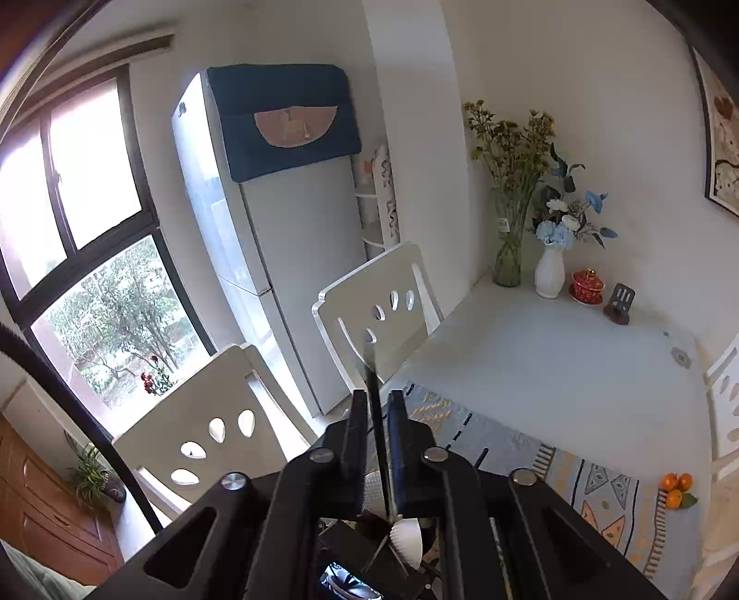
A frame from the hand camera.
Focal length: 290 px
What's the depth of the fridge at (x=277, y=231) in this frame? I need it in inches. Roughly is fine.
34
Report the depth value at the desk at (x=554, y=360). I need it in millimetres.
521
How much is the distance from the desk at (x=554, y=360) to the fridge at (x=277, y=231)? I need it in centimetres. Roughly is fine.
88
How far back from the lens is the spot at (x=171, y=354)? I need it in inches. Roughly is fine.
56
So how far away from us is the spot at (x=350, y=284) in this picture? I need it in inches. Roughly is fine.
23
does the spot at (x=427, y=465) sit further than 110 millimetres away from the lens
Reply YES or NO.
NO.
